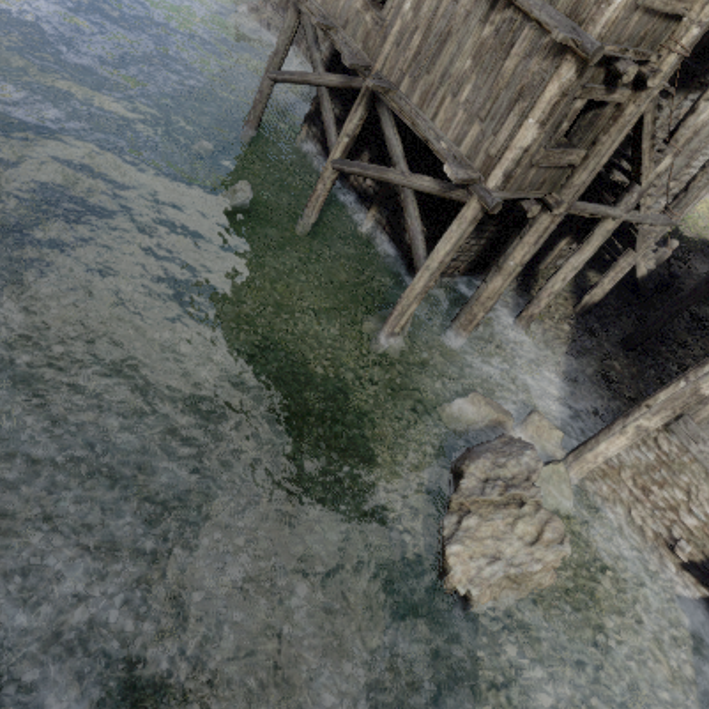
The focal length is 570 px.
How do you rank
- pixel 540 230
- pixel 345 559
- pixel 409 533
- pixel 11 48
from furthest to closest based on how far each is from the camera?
pixel 11 48 → pixel 540 230 → pixel 409 533 → pixel 345 559

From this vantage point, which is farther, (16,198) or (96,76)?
(96,76)

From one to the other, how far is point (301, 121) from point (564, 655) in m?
18.7

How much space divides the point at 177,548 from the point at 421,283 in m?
7.56

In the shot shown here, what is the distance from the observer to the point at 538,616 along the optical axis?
34.6ft

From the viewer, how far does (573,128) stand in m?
11.9

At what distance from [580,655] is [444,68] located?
11.6 meters

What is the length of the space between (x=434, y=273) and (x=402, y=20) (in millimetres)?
5773

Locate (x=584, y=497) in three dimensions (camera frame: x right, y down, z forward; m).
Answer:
(4.94, 3.14, 12.96)

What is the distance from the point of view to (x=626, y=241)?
1723 centimetres

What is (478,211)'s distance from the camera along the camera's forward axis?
38.5 feet

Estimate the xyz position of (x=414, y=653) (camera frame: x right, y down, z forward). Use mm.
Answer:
(914, 4782, 9147)

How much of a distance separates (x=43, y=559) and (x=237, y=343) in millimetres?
5990

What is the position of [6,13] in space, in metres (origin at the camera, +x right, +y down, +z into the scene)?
(-12.07, -11.80, 18.49)

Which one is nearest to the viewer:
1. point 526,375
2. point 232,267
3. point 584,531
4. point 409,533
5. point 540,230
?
point 409,533

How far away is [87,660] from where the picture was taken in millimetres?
7076

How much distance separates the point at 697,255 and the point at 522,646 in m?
16.5

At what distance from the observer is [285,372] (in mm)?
12367

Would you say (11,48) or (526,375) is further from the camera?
(11,48)

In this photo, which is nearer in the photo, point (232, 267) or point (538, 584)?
point (538, 584)

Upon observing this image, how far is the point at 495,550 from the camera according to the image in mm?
9356

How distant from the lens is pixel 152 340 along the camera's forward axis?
37.5 feet

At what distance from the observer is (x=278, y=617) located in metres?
8.62
